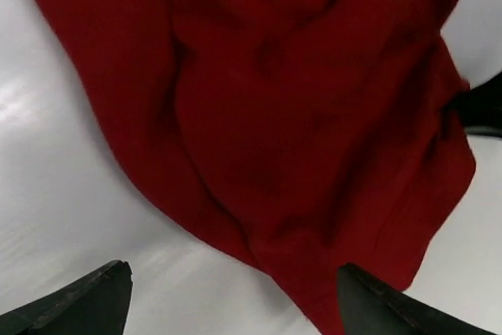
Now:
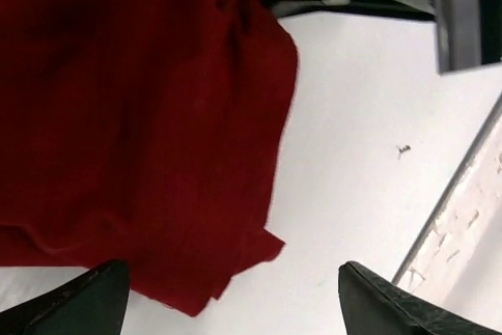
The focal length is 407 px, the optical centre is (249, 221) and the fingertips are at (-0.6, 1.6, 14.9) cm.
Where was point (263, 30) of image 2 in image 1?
[456, 140]
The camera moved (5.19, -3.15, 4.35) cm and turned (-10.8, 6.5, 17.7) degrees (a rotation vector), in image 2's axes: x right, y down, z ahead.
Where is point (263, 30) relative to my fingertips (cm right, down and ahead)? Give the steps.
Match in image 1: (456, 140)
Lens distortion: small
Corrected for the turn = (456, 140) rotated by (10.8, -6.5, -17.7) degrees = (367, 8)
Shift in x = 367 − 263 = 104 px
Pixels from centre = 367 − 249 = 118 px
Depth = (focal length × move right − pixels from centre × move ahead) ÷ shift = (407 × 5.19 − 118 × 4.35) ÷ 104 = (2112.33 − 513.3) ÷ 104 = 1599.03 ÷ 104 = 15.4 cm
Right of the camera = (x − centre x) × depth ÷ focal length = (263 − 249) × 15.4 ÷ 407 = 0.5 cm
Down from the camera = (y − centre y) × depth ÷ focal length = (30 − 221) × 15.4 ÷ 407 = -7.2 cm
From the fingertips = (right, down, depth) − fingertips = (0.5, -7.2, 15.4) − (-0.6, 1.6, 14.9) = (1.1, -8.8, 0.5) cm
Between the fingers? no
